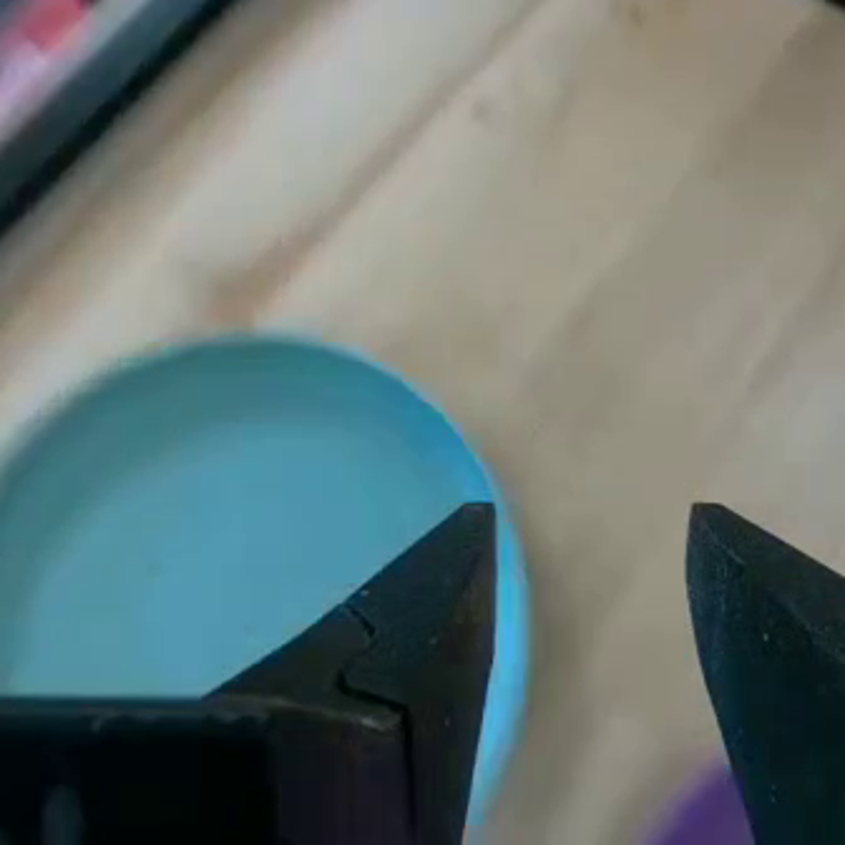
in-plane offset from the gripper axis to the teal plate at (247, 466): left by 10.6 centimetres, then down by 6.1 centimetres
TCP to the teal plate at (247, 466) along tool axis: 15.6 centimetres
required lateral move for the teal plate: left
